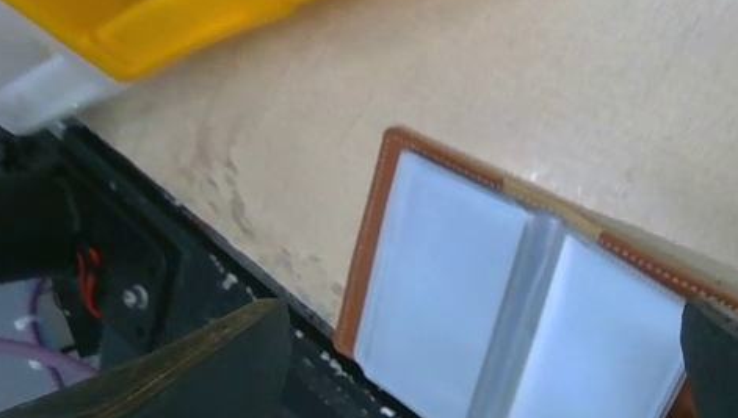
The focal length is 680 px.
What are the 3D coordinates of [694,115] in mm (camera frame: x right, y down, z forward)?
(98, -28, 192)

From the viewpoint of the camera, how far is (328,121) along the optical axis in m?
0.299

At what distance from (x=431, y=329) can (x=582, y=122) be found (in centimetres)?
9.7

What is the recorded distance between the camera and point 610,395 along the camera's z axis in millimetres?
202

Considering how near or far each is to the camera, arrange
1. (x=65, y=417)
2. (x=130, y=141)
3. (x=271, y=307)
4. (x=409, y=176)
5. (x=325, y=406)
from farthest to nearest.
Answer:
(x=130, y=141) > (x=325, y=406) > (x=409, y=176) > (x=271, y=307) > (x=65, y=417)

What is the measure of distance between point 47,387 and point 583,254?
423mm

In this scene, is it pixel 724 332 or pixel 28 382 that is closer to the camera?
pixel 724 332

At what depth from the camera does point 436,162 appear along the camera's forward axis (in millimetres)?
258

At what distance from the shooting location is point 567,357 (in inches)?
8.68

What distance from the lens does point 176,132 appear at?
14.84 inches

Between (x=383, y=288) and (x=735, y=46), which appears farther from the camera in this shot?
(x=383, y=288)

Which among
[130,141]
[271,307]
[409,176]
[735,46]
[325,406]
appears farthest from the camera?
[130,141]

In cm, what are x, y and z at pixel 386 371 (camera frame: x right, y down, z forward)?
(0.8, 6.5, 27.7)

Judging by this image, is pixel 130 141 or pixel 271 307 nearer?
pixel 271 307

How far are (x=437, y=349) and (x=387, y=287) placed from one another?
0.033m

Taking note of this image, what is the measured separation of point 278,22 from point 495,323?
16.7cm

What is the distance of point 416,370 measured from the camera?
0.870 feet

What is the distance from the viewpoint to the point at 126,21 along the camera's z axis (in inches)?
12.07

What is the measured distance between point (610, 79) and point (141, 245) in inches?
10.83

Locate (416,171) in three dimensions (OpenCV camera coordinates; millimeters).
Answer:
(19, -14, 258)

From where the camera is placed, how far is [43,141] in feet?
1.507

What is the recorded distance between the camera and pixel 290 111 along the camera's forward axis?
1.031 feet

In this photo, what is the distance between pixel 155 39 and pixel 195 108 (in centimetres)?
5.8
